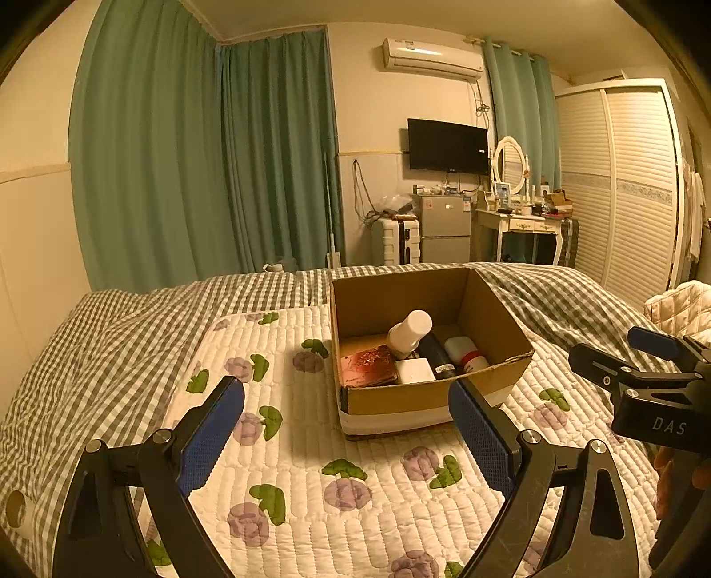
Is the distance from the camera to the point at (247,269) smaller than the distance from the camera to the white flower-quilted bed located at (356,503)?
No
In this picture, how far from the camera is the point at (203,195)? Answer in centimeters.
155.2 cm
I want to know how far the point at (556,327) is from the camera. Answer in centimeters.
36.8 cm
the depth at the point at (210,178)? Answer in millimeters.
1683 mm
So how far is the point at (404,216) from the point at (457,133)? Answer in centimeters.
98.3 cm
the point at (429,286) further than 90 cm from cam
No
